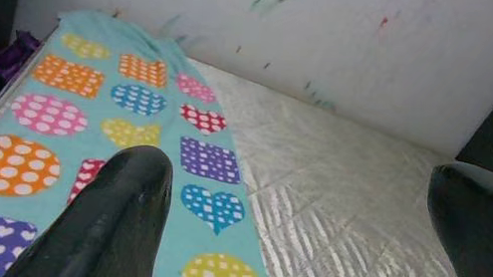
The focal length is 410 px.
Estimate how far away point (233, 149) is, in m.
0.949
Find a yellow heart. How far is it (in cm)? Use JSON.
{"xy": [127, 135], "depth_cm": 79.3}
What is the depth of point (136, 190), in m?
0.076
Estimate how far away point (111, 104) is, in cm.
84.9
